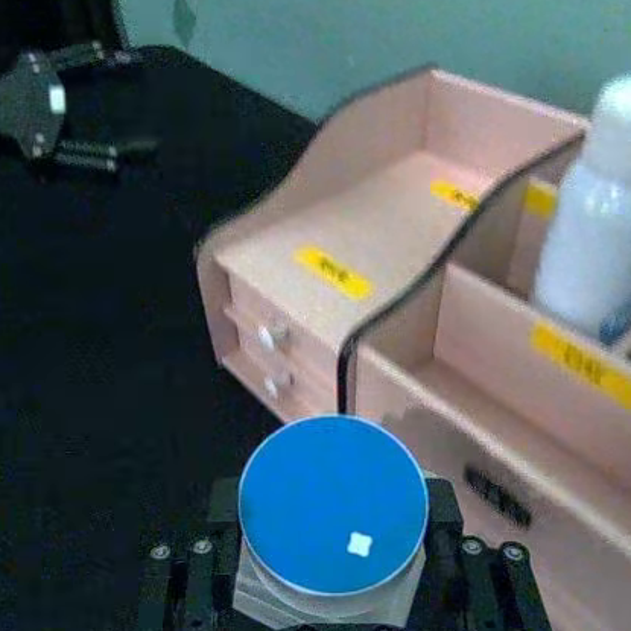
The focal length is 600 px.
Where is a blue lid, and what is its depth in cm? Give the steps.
Location: (333, 490)
Edges: (241, 517), (425, 494)
Size in the image = √((425 - 241)² + (517 - 494)²) = 185 px
Real size ≈ 4.5 cm
Depth = focal length · real size / size in the image = 600 · 4.5 / 185 = 14.6 cm
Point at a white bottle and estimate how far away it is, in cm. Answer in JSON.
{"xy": [624, 189], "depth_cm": 20.9}
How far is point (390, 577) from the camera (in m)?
0.137
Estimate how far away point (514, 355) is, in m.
0.265
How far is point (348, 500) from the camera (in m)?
0.147
